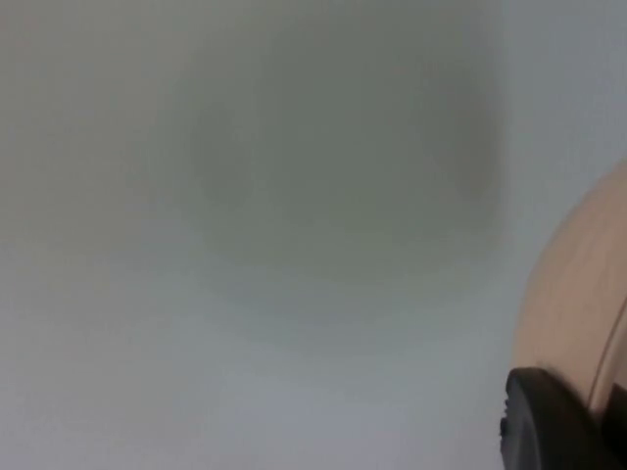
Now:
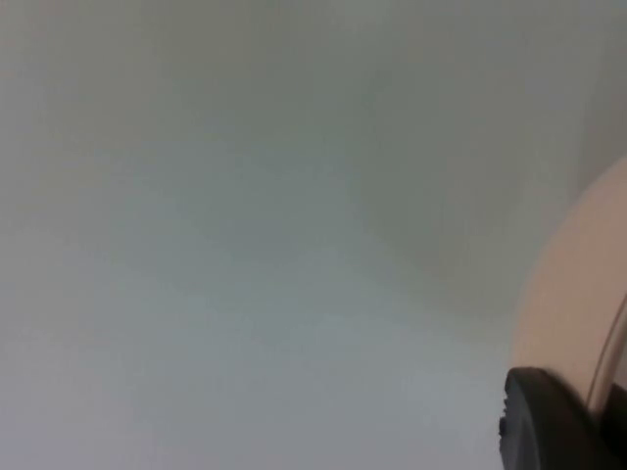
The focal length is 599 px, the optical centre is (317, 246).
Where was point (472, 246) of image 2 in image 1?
[282, 358]
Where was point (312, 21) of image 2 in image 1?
[86, 171]
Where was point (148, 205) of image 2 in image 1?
out of view
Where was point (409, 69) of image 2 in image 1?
[194, 205]
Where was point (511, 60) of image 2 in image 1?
[287, 186]
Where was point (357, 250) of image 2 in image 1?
[171, 388]
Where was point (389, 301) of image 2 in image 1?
[212, 430]
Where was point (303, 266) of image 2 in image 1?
[115, 418]
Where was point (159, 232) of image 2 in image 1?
out of view
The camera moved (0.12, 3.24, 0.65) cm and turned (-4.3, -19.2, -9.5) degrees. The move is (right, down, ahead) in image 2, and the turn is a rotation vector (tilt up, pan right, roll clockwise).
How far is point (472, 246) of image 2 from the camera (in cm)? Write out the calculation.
Match in image 1: (282, 358)
Lens distortion: small
Corrected for the turn = (282, 358) rotated by (4.3, 19.2, 9.5) degrees = (470, 324)
Parallax in y = 324 - 246 = 78 px
Pixels from centre = 324 - 246 = 78 px
Depth = (focal length · move down - pixels from centre · move ahead) / parallax = (599 · 3.24 - 78 · 0.65) / 78 = (1940.76 - 50.7) / 78 = 1890.06 / 78 = 24.2 cm
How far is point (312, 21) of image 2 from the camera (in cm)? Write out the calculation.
Match in image 1: (86, 171)
Lens distortion: small
Corrected for the turn = (86, 171) rotated by (4.3, 19.2, 9.5) degrees = (313, 112)
Parallax in y = 112 - 21 = 91 px
Pixels from centre = 112 - 246 = -134 px
Depth = (focal length · move down - pixels from centre · move ahead) / parallax = (599 · 3.24 - (-134) · 0.65) / 91 = (1940.76 - (-87.1)) / 91 = 2027.86 / 91 = 22.3 cm
